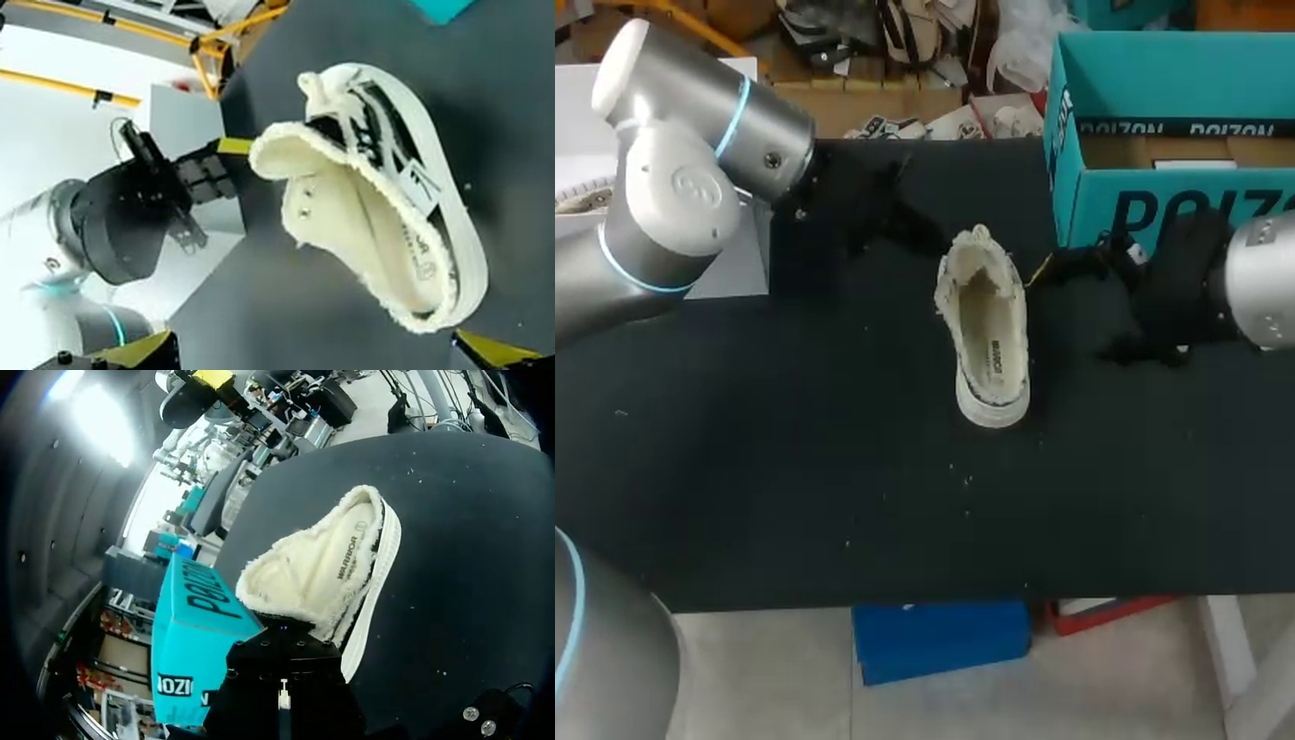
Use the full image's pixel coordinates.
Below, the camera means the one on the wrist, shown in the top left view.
Could you tell me whether the shoe at (376, 218) would fit into a gap 10in wide? -> Yes.
